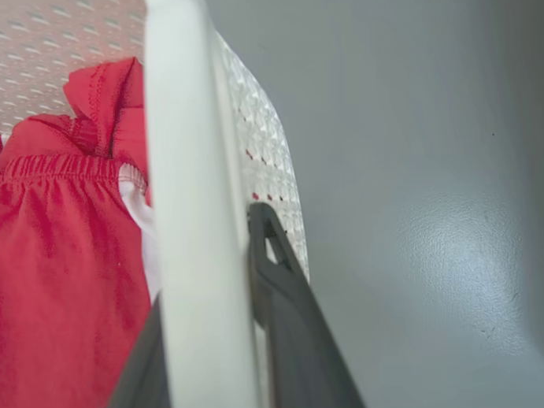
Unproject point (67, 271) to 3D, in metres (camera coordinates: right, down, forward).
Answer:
(-0.092, 0.031, 0.166)

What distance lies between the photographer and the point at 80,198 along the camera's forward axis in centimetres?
17.2

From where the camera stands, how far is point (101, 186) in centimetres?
17.4

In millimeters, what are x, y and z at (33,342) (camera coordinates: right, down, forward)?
(-105, 62, 160)

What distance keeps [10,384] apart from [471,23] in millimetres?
298

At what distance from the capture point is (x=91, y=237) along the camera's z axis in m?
0.17

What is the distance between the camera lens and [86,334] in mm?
162

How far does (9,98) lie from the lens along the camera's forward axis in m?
0.19

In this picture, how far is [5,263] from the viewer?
0.17m

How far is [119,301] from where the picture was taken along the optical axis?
17.0cm

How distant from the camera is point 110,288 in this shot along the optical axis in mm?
169

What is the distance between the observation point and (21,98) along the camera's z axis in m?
0.19

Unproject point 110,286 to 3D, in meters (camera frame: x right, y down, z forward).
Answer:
(-0.072, 0.037, 0.169)
